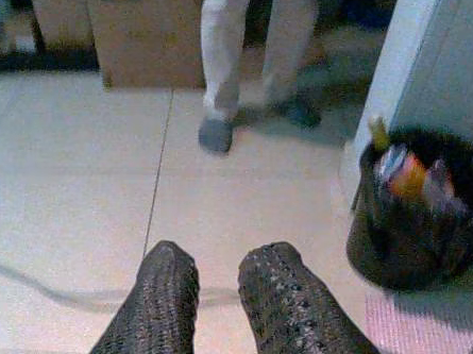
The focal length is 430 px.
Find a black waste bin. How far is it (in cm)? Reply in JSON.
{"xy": [428, 218], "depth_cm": 77.3}
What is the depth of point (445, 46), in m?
0.81
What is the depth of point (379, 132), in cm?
83.7
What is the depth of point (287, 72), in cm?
123.7
